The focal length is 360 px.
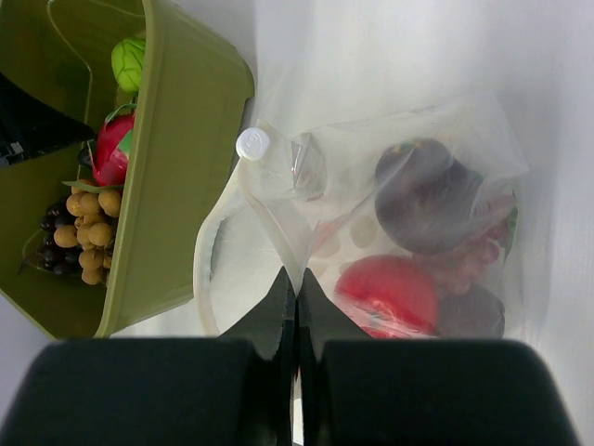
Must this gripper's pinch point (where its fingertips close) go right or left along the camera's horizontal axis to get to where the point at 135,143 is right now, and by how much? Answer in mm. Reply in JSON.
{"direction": "left", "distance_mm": 135}

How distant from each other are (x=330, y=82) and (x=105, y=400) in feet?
1.310

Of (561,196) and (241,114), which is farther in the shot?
(241,114)

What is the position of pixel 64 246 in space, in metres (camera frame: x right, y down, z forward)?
(-0.289, 0.024, 0.440)

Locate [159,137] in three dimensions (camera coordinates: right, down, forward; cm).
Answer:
(-12.5, -7.8, 31.9)

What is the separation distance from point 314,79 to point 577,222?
28.4cm

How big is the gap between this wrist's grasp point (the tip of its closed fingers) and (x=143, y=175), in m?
0.225

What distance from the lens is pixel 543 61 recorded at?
297 millimetres

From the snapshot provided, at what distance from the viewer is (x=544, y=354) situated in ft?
1.020

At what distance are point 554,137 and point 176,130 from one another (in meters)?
0.326

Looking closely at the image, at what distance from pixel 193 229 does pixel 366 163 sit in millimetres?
203

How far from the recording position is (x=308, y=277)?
0.129 meters

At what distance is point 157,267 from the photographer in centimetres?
37.5

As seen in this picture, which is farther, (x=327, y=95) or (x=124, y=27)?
(x=124, y=27)

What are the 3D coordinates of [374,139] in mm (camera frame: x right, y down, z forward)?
(74, -88, 367)

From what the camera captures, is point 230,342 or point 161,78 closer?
point 230,342

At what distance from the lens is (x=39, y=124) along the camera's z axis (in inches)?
13.77

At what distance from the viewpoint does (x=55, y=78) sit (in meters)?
0.466

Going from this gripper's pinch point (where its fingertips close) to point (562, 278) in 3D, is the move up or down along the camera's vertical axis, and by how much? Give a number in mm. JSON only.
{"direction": "down", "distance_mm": 23}

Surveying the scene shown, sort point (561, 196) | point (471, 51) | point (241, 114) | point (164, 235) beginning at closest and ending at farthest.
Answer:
point (561, 196) → point (471, 51) → point (164, 235) → point (241, 114)

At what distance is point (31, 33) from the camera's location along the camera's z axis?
42.8cm

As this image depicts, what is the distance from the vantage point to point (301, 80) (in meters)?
0.405

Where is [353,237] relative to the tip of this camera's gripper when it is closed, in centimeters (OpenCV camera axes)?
(4.9, -1.0, 18.0)

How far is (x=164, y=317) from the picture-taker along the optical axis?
0.547 m

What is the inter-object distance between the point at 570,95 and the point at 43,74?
0.573 metres

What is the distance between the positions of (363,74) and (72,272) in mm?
442

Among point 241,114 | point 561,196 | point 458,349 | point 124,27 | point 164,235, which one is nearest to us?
point 458,349
